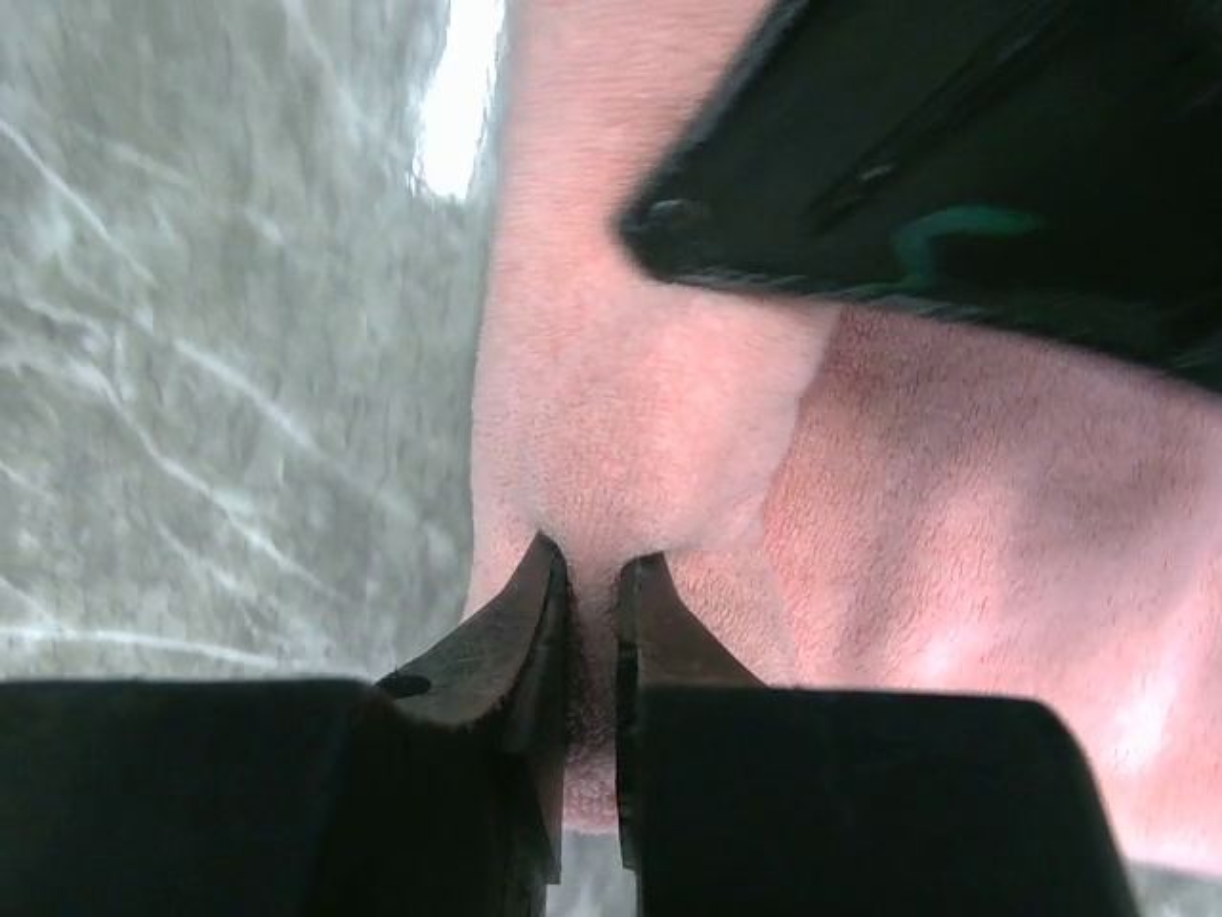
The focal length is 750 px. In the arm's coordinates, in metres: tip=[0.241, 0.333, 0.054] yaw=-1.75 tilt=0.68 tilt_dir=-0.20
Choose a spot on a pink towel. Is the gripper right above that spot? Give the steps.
Pink towel: at (888, 501)
Where the gripper would land: (604, 498)
Gap right in the image: about 0.070 m
Gap up in the image: about -0.001 m
Image right, in the arm's axes = (cos(yaw), sin(yaw)) = (cos(-1.75), sin(-1.75)) = (-0.178, -0.984)
Image up, in the arm's axes = (-sin(yaw), cos(yaw)) = (0.984, -0.178)
Move = gap right * image right + gap up * image up = 0.070 * (-0.178, -0.984) + (-0.001) * (0.984, -0.178) = (-0.013, -0.069) m
New position = tip + move = (0.241, 0.333) + (-0.013, -0.069) = (0.228, 0.264) m
Length of the move = sqrt((-0.013)^2 + (-0.069)^2) = 0.070 m
Lined up (within 0.02 m)? 0.070 >= 0.02, so no
